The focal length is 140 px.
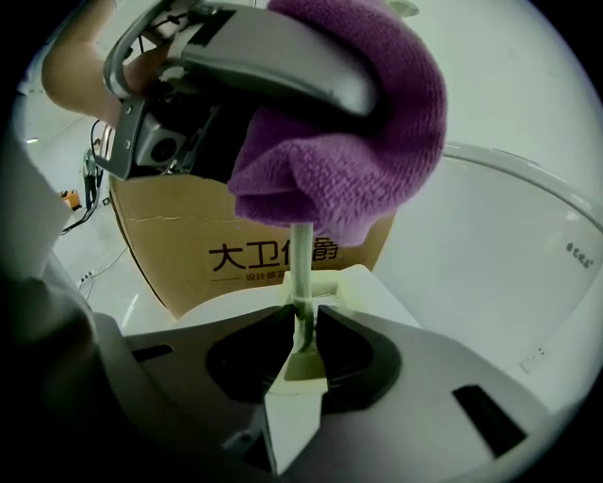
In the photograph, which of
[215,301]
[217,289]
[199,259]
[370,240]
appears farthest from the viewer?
[370,240]

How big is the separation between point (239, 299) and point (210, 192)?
21.9cm

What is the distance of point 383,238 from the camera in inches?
18.50

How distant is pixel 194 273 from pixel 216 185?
239 mm

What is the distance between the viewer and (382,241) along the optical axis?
47.5 centimetres

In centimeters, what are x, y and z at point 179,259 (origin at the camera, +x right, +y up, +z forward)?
(-31.1, -5.7, 28.9)

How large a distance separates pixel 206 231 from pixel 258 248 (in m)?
0.13

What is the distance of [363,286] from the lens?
27.4 centimetres

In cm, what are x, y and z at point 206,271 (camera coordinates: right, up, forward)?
(-25.4, -9.0, 32.8)

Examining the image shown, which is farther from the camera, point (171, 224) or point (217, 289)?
point (217, 289)

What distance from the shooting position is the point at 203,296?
0.36 m

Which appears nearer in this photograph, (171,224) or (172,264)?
(171,224)

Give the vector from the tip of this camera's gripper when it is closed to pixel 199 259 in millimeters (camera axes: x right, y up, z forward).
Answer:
(-254, -4, 202)

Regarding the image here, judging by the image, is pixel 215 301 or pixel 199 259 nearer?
pixel 215 301

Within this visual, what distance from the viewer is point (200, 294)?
0.35 metres

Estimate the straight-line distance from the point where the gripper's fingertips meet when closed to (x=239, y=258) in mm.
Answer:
284

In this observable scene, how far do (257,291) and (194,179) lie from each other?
255mm

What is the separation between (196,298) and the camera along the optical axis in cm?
35.3

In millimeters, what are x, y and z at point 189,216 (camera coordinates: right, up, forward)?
(-246, 45, 259)

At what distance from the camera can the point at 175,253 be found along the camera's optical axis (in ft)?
0.92

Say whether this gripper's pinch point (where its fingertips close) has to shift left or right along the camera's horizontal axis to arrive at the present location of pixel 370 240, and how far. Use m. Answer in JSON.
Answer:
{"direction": "right", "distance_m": 0.236}

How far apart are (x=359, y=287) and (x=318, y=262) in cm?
17.5

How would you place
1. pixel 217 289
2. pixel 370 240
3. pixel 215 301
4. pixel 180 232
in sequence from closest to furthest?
1. pixel 215 301
2. pixel 180 232
3. pixel 217 289
4. pixel 370 240

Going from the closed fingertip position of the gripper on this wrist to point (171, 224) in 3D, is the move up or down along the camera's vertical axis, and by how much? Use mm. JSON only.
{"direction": "up", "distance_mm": 83}

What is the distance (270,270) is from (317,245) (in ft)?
0.49

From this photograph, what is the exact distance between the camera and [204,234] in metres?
0.29

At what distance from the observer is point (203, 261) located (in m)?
0.32
